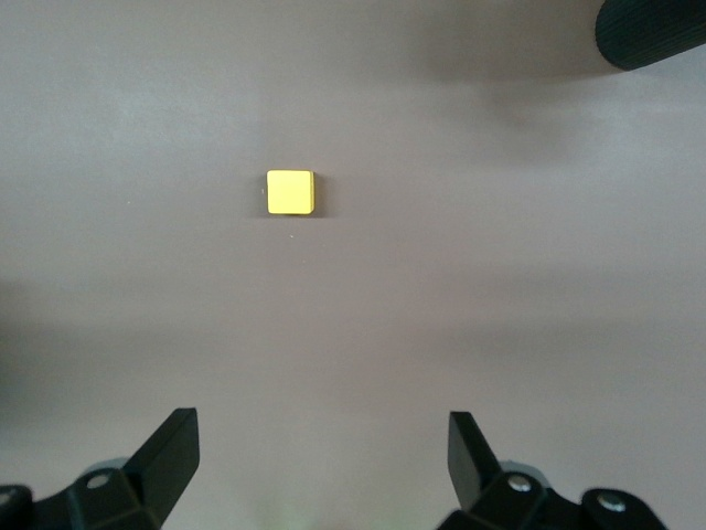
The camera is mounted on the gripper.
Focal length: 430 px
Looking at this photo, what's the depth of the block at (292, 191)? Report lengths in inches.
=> 19.6 in
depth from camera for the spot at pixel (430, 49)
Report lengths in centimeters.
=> 50.9 cm
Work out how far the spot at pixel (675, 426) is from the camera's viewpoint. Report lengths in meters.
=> 0.613 m
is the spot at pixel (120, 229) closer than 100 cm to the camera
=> yes
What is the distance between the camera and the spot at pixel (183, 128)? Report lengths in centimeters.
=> 52.7 cm
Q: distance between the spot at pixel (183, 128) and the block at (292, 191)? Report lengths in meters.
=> 0.166 m
